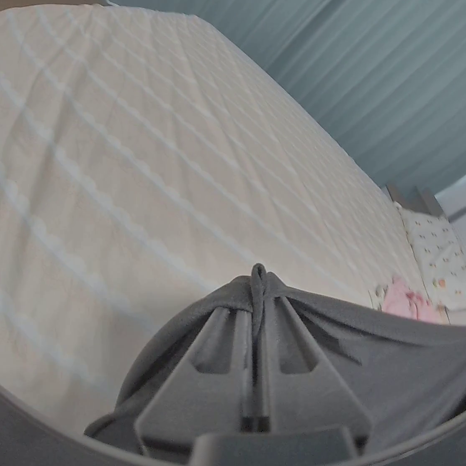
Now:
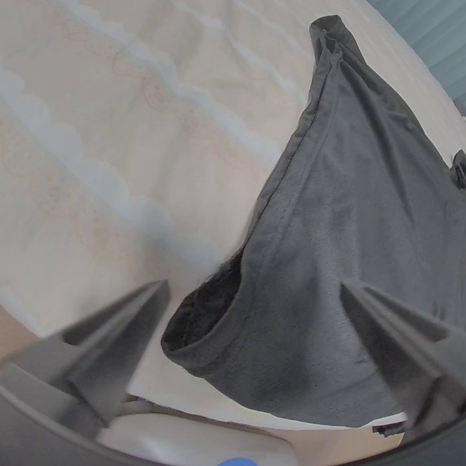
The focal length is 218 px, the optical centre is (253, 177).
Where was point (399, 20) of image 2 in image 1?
[329, 112]
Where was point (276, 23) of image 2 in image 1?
[78, 252]
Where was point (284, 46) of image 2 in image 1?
[77, 294]
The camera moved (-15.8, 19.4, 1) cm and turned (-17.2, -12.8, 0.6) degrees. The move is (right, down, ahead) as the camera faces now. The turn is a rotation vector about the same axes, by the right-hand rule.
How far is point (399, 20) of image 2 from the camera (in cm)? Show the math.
In image 1: (329, 112)
Lens distortion: too large to triangulate
Depth by eye ≈ 105.4 cm
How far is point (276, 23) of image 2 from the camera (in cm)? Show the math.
In image 1: (78, 252)
Lens distortion: too large to triangulate
Depth by eye ≈ 21.7 cm
